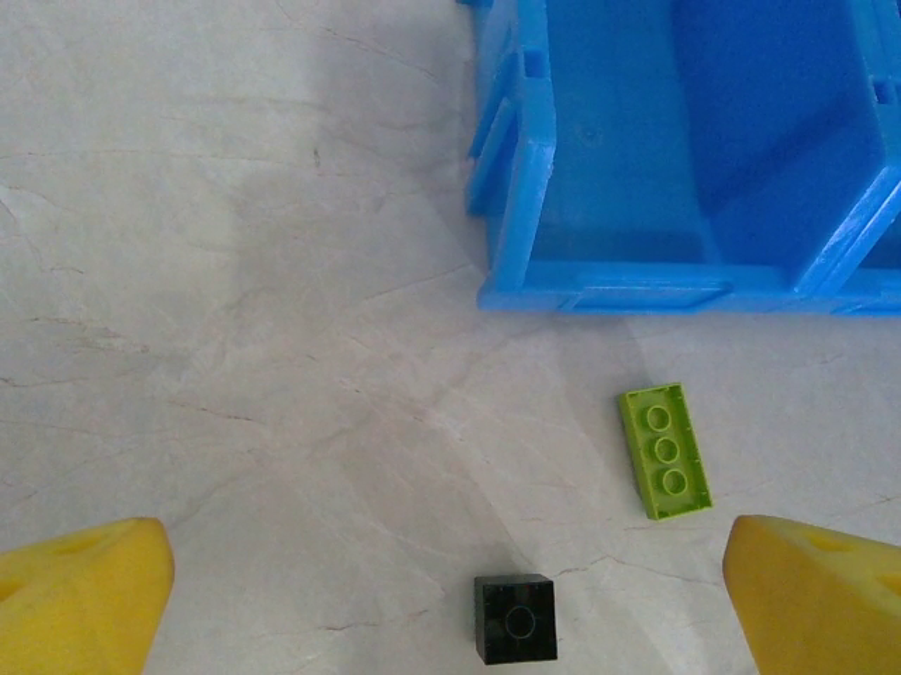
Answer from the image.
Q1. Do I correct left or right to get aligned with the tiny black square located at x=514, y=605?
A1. right

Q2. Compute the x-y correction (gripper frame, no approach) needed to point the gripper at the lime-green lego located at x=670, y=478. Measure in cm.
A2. right 11.4 cm, down 11.1 cm

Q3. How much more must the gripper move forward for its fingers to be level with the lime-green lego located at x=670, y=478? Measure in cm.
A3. 14.8 cm

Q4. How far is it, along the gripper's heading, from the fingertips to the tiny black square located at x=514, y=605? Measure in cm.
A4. 9.5 cm

